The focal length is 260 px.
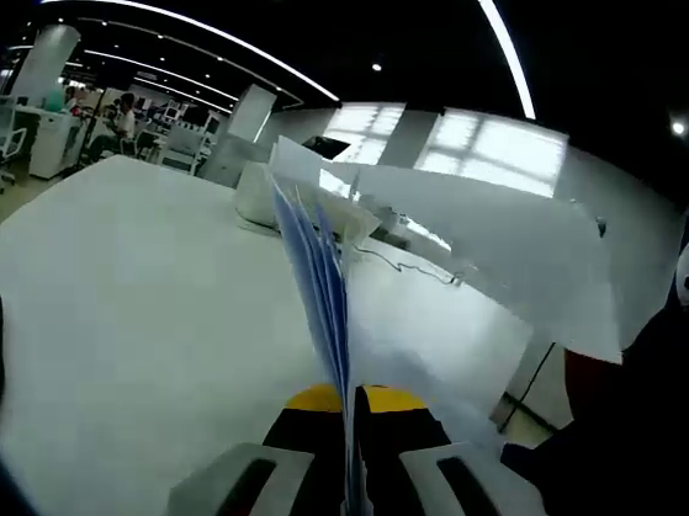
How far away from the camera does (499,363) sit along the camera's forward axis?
1.435 feet

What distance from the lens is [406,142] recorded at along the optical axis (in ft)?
10.660

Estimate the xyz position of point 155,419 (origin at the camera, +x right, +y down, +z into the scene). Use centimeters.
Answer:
(-11.0, 9.2, 9.7)

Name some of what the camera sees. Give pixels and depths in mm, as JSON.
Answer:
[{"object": "white table", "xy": [136, 325], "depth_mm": 151}, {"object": "printer", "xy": [260, 196], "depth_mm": 598}]

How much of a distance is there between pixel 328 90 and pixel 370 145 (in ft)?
4.475

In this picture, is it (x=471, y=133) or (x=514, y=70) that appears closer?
(x=514, y=70)

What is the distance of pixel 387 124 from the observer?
3.605 metres

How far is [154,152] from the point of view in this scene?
229.6 centimetres

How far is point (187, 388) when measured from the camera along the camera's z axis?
5.27 inches

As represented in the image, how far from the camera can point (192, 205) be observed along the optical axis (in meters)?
0.540

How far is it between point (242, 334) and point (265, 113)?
19.952ft

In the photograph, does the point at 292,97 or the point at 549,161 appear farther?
the point at 292,97

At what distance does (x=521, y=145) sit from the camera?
86.18 inches

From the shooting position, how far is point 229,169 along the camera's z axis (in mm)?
1299

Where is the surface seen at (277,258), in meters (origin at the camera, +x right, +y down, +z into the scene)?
(-0.125, 0.000, 0.478)

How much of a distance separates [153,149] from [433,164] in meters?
3.480

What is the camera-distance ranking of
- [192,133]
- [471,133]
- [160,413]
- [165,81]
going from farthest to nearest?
[165,81], [471,133], [192,133], [160,413]

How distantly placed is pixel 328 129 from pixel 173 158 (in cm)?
310.9
